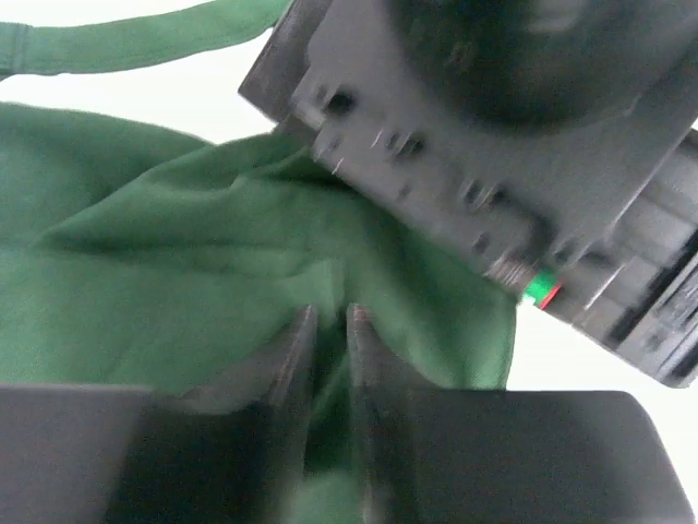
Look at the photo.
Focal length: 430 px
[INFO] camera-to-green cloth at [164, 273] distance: 15.8 cm
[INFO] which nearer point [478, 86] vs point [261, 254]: point [478, 86]
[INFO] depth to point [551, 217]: 8.0 cm
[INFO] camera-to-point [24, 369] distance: 14.1 cm
